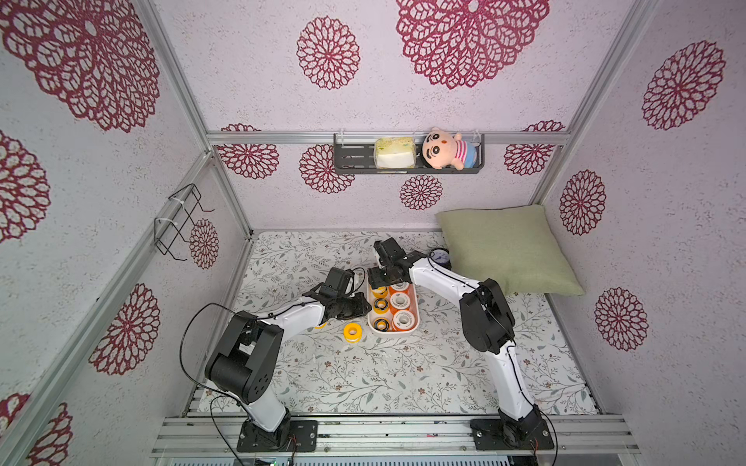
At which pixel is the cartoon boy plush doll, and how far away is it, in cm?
(440, 149), 86.0 cm
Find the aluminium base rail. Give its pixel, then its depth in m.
(577, 432), 0.775 m
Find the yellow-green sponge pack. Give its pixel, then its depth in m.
(390, 153), 0.924 m
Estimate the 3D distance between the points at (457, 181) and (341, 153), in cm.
47.2
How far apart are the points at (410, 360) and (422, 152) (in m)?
0.65
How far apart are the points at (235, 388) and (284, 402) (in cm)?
40.2
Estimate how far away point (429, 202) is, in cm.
119.8
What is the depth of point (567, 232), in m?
1.01
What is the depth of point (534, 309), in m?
1.00
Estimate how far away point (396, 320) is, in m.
0.92
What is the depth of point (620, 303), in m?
0.80
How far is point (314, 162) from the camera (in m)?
1.04
